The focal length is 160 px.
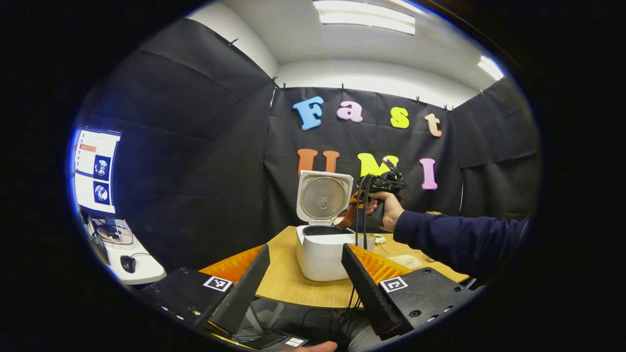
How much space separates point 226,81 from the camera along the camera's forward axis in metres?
0.66

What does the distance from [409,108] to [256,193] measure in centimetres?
159.1

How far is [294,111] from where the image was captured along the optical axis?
119.9cm

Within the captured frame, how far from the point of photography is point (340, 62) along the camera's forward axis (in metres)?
1.59

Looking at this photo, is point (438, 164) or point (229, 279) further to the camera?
point (438, 164)

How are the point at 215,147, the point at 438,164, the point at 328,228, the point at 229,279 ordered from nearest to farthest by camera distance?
the point at 229,279 → the point at 328,228 → the point at 215,147 → the point at 438,164

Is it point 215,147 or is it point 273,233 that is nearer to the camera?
point 215,147

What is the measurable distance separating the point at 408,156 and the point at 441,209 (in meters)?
0.62

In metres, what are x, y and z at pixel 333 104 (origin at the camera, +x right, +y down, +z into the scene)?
(0.180, -0.718, 1.191)

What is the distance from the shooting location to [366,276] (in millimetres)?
82

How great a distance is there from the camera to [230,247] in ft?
2.71

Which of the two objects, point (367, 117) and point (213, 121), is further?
point (367, 117)

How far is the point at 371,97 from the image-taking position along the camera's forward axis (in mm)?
1162

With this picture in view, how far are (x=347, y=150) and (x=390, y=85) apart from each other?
1.16 metres

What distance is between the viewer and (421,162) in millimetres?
1065

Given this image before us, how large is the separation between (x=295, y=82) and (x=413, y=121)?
1.52 metres

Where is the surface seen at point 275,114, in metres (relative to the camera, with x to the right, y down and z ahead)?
(-0.305, -0.609, 1.170)

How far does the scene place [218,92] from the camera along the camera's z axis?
0.64 metres

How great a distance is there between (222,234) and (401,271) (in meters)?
0.98

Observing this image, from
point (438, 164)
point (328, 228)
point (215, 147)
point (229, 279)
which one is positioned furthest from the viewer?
point (438, 164)

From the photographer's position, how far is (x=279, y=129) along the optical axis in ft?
3.82

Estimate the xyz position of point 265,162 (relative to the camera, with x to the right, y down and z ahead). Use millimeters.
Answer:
(-347, -137, 1123)

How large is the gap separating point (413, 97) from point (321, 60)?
4.742ft
